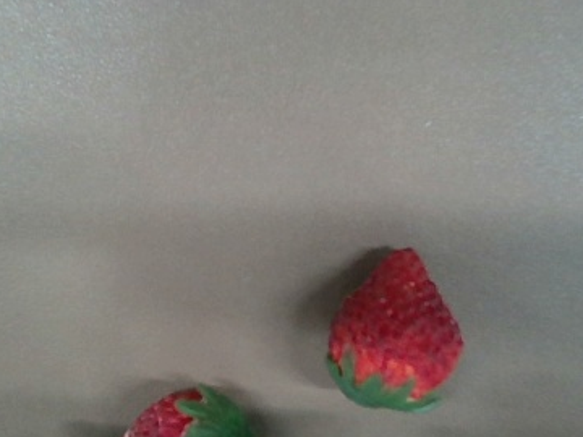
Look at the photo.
Question: Distance of the spot at pixel (486,240) from the lens in centimeters? A rough figure will do.
Answer: 17 cm

Question: the depth at the strawberries at pixel (394,332) in centimeters? A rough figure will do.
Answer: 14 cm

Question: What's the camera depth reading for the spot at pixel (29,115) in centimeters? A rough figure will do.
Answer: 15 cm

